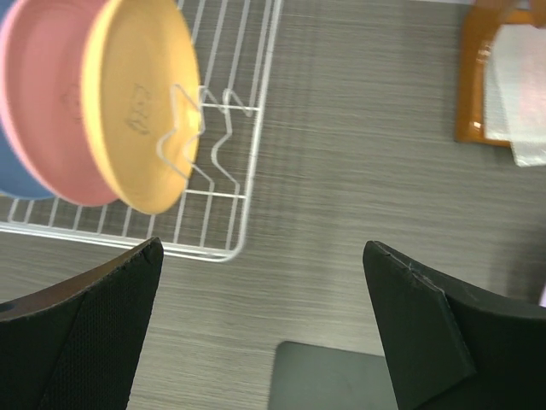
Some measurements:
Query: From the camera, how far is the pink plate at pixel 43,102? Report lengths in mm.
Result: About 272 millimeters.
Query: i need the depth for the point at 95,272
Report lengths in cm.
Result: About 10.3 centimeters.
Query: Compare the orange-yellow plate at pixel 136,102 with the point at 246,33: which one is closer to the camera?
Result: The orange-yellow plate at pixel 136,102.
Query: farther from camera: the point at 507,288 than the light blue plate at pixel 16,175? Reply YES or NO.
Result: YES.
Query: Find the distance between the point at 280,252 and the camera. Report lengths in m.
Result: About 0.380 meters.
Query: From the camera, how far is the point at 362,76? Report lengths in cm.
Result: About 42.8 centimeters.
